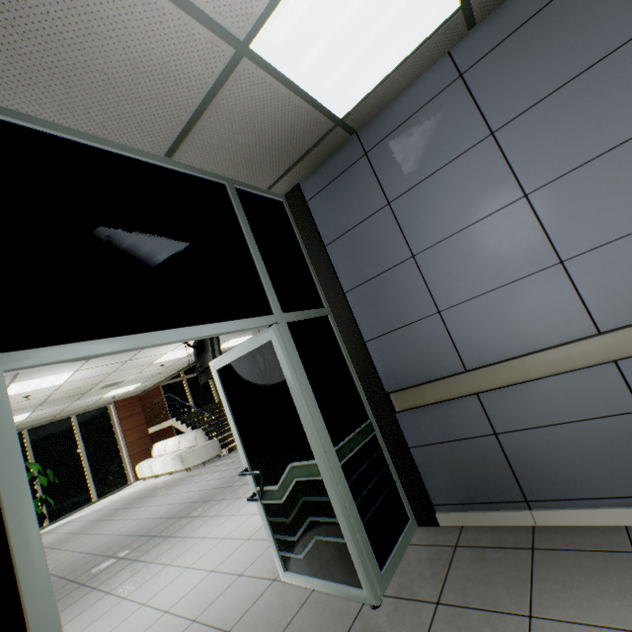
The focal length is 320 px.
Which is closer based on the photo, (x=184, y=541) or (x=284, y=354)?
(x=284, y=354)

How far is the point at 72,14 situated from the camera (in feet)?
4.30

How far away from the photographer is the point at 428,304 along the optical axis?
8.21 feet

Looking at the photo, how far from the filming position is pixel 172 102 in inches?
72.1

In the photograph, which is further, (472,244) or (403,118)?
(403,118)

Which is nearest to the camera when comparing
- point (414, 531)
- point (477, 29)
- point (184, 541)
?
point (477, 29)

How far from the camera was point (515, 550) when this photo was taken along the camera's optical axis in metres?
2.06

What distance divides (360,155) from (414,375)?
1921 mm

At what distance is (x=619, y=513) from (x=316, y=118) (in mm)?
3302

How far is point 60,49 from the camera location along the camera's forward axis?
4.62 feet

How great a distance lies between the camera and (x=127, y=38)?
57.5 inches

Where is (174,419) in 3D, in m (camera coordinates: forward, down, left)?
(12.16, 3.97, 5.45)

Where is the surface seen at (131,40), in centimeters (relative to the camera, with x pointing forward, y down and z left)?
(148, -129, 86)

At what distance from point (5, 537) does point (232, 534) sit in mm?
3611

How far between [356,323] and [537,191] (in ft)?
5.28

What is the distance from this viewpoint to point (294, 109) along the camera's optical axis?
7.26 feet

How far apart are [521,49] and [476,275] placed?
1428 mm

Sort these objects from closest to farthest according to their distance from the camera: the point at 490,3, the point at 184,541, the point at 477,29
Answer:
the point at 490,3, the point at 477,29, the point at 184,541

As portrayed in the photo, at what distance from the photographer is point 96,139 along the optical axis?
1845 millimetres

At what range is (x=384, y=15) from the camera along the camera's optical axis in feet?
5.96

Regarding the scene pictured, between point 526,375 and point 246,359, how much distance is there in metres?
2.06

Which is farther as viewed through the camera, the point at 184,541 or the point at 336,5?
the point at 184,541

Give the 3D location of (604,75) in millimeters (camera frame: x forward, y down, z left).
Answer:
(1803, -1372, -1648)
